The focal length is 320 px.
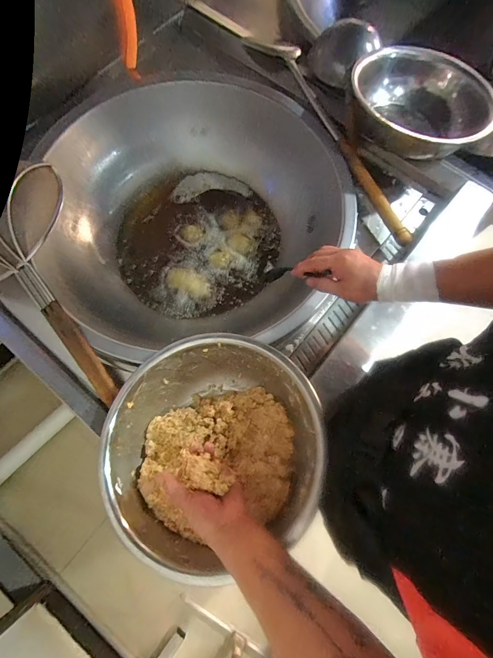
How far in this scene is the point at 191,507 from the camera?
1.426 feet

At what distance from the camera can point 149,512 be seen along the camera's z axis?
544 millimetres

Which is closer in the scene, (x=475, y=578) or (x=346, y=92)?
(x=475, y=578)

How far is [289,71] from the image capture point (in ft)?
2.953

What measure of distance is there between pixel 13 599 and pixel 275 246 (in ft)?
4.495

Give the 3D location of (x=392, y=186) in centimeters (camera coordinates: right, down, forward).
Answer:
(38.8, -37.9, 85.8)

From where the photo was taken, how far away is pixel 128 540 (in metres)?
0.482

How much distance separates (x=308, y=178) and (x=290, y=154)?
91 mm

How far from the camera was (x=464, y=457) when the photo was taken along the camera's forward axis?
0.233 m

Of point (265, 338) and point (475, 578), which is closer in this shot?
point (475, 578)

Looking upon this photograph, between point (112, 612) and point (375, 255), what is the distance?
1481 mm

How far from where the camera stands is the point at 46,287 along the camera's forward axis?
0.663 m

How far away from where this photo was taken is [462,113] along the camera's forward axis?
0.781 m

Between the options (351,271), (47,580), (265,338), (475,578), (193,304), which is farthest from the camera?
(47,580)

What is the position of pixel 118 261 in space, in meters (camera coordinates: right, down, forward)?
(-0.353, -0.185, 0.890)

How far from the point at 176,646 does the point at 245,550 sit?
1.135 m

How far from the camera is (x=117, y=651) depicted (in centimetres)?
109.9

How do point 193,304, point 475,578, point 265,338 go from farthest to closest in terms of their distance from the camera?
point 193,304 > point 265,338 > point 475,578

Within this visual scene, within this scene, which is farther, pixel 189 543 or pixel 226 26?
pixel 226 26

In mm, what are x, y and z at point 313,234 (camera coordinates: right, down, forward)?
(179, -250, 858)

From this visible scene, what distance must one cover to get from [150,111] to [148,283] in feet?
1.620

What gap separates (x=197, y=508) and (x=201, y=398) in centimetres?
25.3

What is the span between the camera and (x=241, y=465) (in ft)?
1.814
